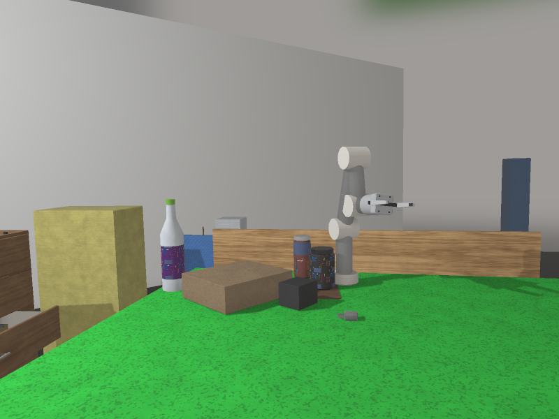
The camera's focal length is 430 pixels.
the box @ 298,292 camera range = 1.18 m.
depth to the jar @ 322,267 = 1.36 m.
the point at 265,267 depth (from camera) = 1.36 m.
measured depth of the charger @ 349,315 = 1.09 m.
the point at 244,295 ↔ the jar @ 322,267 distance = 0.29 m.
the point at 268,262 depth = 1.91 m.
